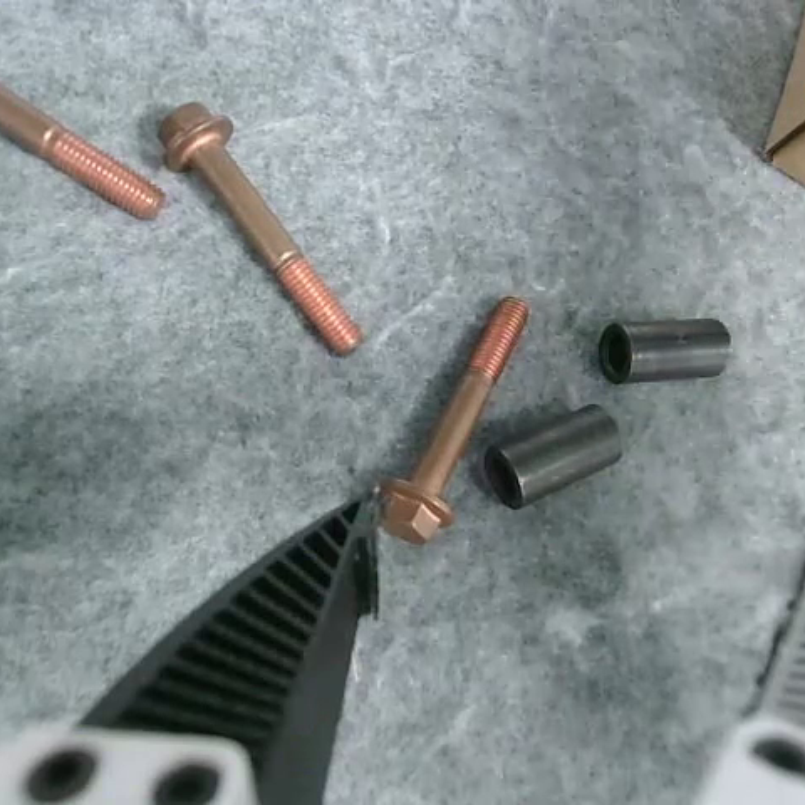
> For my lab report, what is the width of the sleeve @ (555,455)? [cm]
I'd say 1.7 cm.
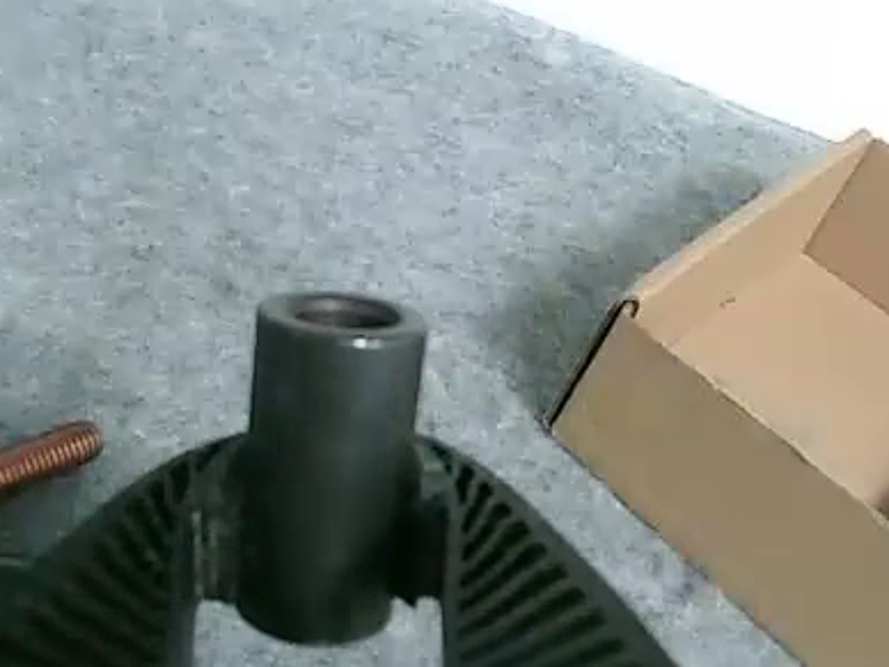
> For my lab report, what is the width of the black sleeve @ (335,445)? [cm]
I'd say 2.0 cm.
